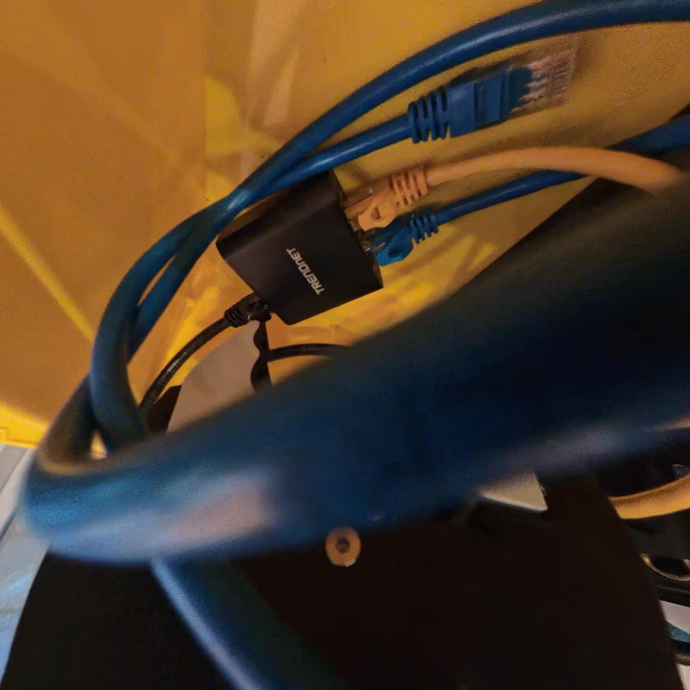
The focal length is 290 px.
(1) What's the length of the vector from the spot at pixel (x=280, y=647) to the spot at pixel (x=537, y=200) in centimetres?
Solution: 14.7 centimetres
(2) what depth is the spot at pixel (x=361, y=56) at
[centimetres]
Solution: 8.0 centimetres
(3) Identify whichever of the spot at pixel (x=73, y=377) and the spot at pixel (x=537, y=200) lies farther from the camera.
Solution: The spot at pixel (x=537, y=200)
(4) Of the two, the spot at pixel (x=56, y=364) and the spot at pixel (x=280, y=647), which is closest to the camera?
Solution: The spot at pixel (x=280, y=647)
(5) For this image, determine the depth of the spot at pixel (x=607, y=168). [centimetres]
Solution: 8.2 centimetres
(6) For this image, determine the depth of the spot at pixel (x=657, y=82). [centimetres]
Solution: 7.9 centimetres
